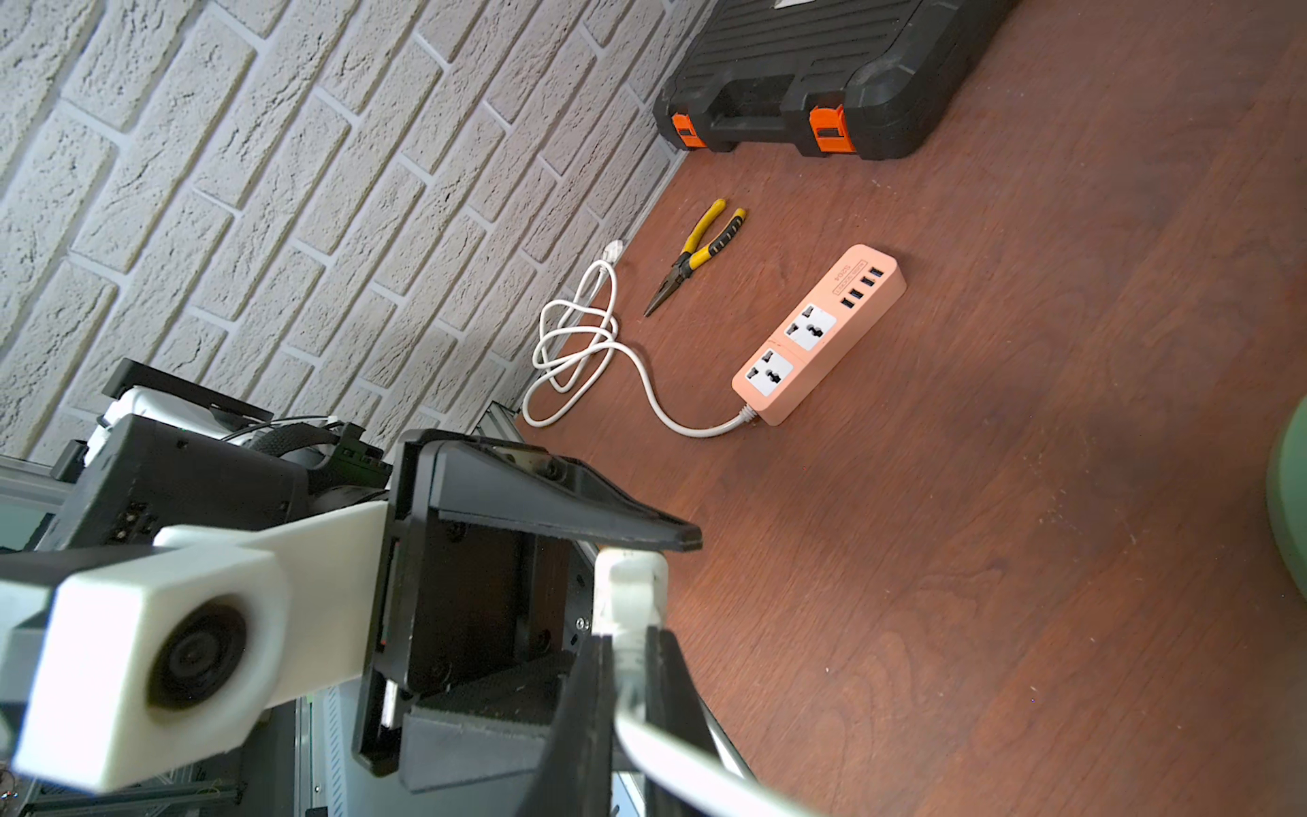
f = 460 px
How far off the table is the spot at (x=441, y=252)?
19 centimeters
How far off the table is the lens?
37 centimeters
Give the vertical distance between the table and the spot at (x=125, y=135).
47 centimeters
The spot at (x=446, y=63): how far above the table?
29 centimeters
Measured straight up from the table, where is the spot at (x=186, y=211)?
41 centimeters
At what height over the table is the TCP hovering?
28 centimeters
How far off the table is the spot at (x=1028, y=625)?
0 centimeters
